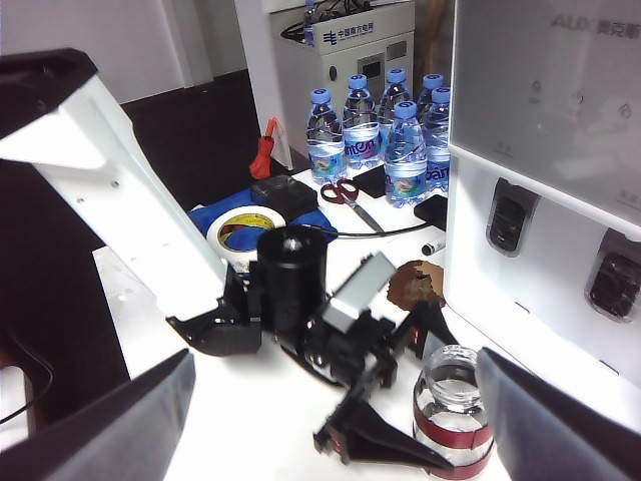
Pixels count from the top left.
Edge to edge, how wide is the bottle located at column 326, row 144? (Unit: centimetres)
About 6.2 centimetres.
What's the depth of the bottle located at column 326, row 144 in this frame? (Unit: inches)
It's 31.1 inches away.
